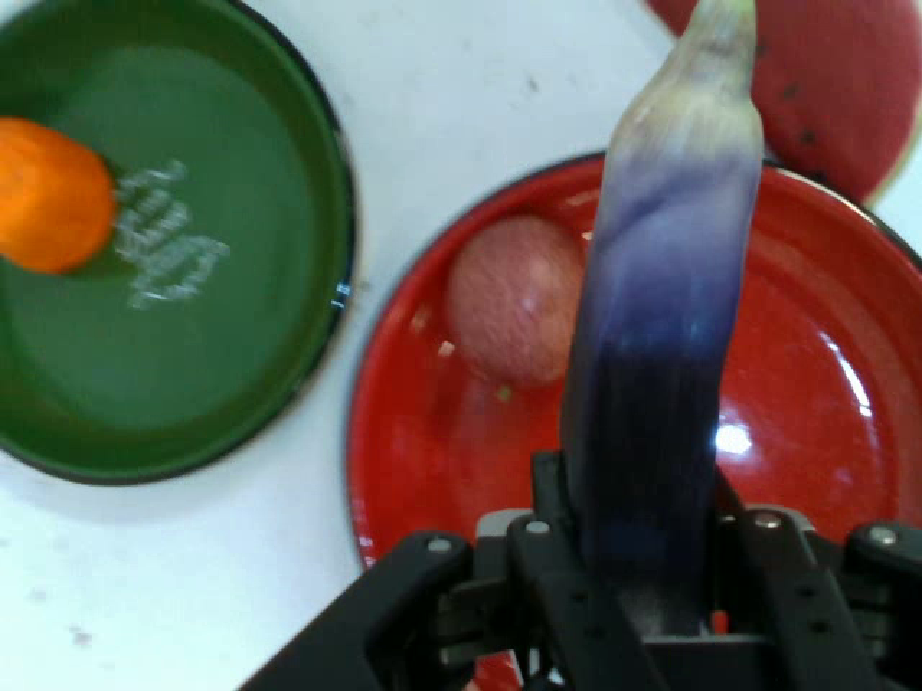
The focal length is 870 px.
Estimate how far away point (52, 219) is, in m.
0.387
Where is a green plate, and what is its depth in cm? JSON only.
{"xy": [215, 375], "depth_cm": 40.2}
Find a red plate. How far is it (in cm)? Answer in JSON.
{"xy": [820, 390], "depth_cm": 35.0}
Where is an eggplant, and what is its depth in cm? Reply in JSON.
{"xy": [669, 315], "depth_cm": 13.6}
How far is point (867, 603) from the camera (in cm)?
13.5
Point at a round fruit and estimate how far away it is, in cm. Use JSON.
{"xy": [515, 294], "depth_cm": 32.6}
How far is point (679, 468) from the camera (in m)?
0.142
